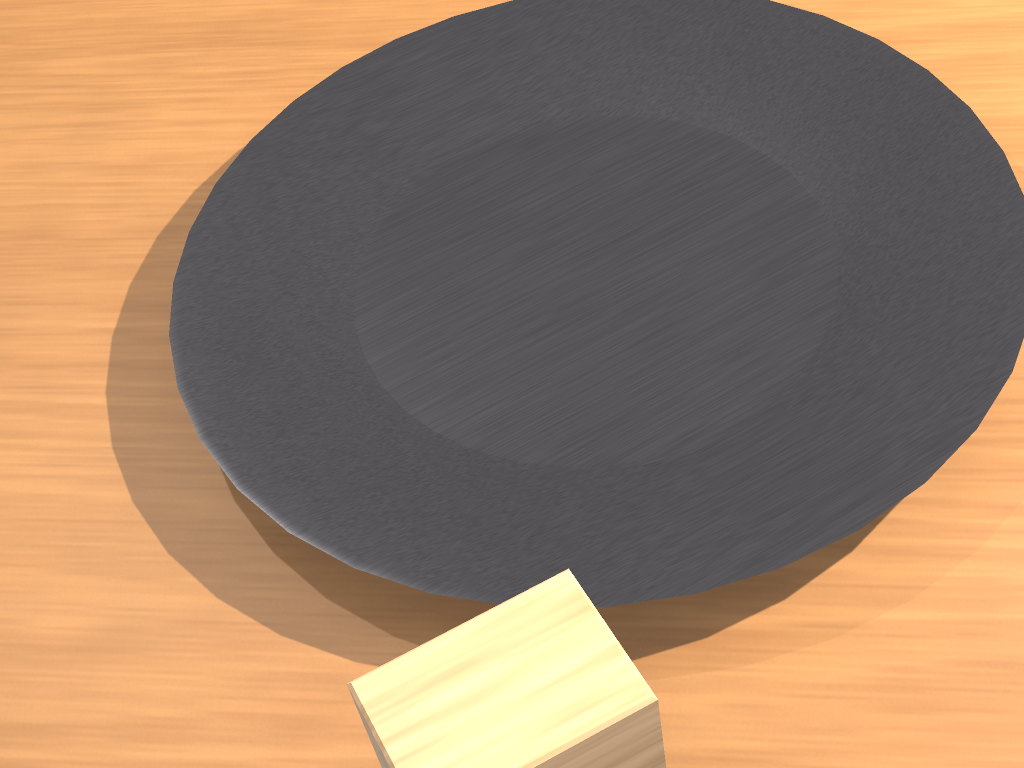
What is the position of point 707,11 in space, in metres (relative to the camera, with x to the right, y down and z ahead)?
(0.069, -0.131, 0.547)

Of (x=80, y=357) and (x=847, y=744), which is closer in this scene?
(x=847, y=744)

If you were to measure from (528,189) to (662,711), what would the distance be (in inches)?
7.75

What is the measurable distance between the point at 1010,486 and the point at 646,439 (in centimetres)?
10.0

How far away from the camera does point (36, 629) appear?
43.1cm

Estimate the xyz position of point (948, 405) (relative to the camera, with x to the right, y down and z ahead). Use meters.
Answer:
(0.118, 0.006, 0.420)

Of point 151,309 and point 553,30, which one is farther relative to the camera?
point 553,30

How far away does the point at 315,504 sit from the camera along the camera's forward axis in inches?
16.82

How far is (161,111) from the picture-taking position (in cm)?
57.7

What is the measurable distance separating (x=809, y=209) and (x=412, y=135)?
5.47 inches

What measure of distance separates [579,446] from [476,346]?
5.2 centimetres

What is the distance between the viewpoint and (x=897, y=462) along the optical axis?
41.0cm

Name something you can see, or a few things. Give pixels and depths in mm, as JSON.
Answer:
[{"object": "plate", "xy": [601, 297], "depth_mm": 480}]

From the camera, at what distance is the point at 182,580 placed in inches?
17.15

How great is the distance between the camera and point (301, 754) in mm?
395

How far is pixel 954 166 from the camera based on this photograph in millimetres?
482

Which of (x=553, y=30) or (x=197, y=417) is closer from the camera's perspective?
(x=197, y=417)

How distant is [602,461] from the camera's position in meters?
0.438
